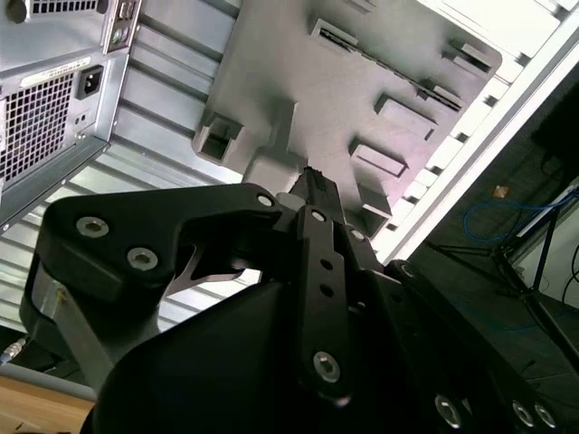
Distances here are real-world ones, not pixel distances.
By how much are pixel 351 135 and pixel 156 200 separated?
27.4 cm

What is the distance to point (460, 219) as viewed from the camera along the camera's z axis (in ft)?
4.35

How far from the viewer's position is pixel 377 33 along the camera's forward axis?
0.969ft

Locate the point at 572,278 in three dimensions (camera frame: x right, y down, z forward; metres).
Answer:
(1.038, 0.234, 1.295)

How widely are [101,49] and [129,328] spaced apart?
0.844 feet

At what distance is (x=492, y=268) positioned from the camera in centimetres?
137.6

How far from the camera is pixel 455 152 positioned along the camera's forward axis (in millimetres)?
354

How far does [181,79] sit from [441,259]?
4.375 ft

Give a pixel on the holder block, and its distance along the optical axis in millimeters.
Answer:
(407, 118), 322 millimeters

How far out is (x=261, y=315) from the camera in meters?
0.08

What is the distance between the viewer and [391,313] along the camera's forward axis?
8.9cm

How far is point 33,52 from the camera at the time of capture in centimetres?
18.9

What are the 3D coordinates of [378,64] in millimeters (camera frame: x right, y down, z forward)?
(76, -126, 302)

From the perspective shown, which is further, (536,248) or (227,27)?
(536,248)

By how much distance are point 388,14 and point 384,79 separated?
5.1 cm

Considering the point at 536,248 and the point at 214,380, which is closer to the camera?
the point at 214,380

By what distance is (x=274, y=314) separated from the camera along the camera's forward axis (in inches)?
3.26

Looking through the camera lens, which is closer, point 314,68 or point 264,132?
point 314,68
